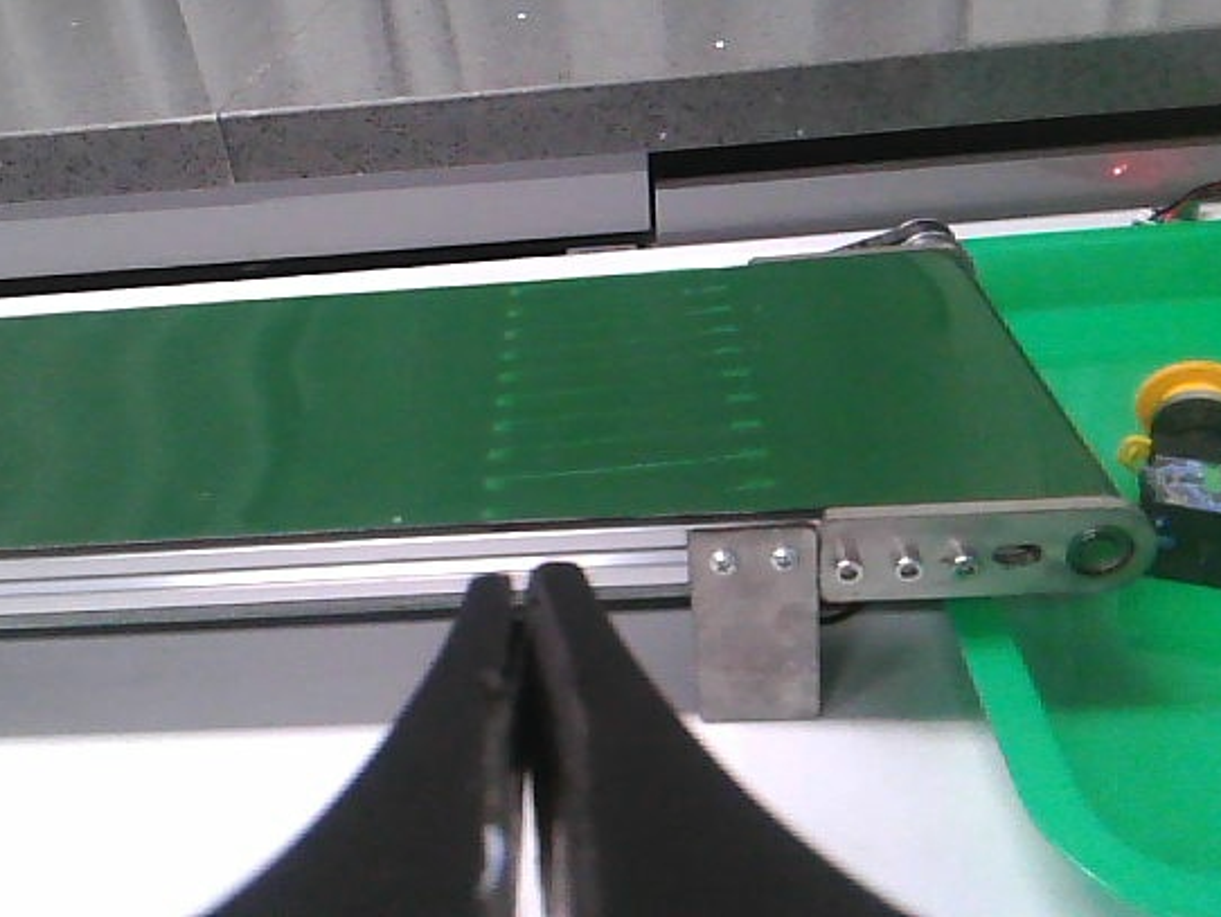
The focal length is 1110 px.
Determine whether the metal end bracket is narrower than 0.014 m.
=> No
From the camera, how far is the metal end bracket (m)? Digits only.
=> 0.302
